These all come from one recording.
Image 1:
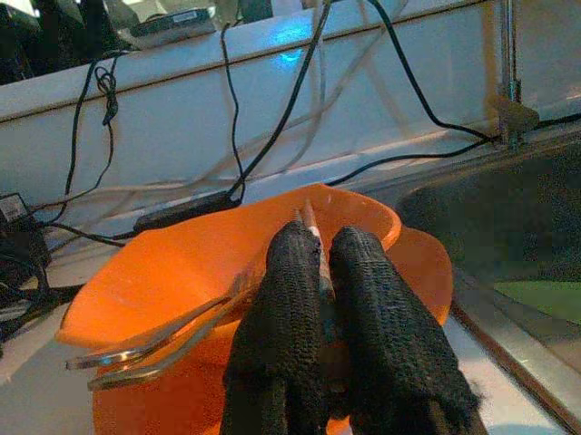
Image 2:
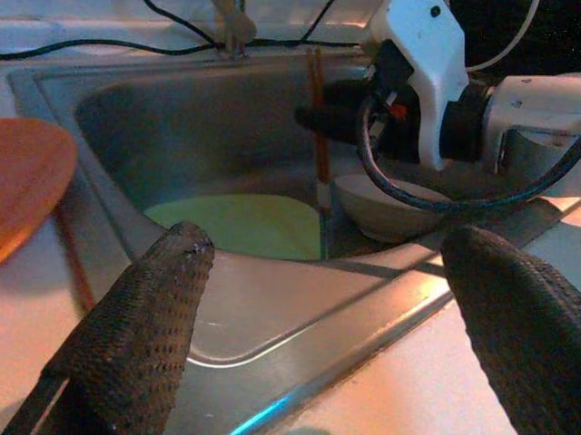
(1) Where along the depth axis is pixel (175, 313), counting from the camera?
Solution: 75 mm
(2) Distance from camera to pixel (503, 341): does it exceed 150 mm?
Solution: no
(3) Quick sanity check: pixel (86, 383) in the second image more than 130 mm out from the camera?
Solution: no
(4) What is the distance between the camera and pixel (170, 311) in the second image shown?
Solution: 73 mm
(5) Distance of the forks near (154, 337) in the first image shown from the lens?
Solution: 138 mm
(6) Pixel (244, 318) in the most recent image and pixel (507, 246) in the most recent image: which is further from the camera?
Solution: pixel (244, 318) in the most recent image
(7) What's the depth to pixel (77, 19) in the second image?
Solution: 411 mm
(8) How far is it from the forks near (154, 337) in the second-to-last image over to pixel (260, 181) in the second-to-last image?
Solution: 409 mm
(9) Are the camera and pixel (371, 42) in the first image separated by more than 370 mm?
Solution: yes
